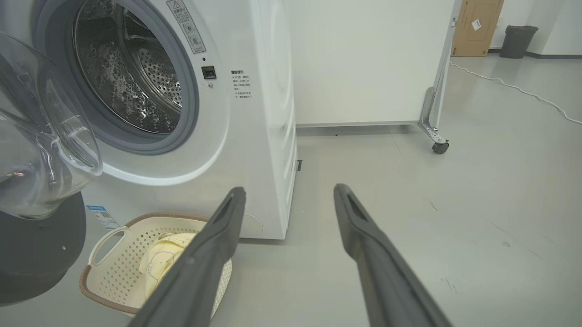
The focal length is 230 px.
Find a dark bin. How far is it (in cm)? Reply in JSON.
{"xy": [518, 33], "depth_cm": 222.1}
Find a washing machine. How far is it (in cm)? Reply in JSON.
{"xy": [174, 41], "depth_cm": 36.2}
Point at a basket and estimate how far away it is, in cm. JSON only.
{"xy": [112, 282], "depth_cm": 50.2}
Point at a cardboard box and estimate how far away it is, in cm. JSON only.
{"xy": [478, 34], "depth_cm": 233.0}
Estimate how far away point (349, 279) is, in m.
0.54
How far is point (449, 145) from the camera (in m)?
0.99
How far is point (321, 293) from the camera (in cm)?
51.6
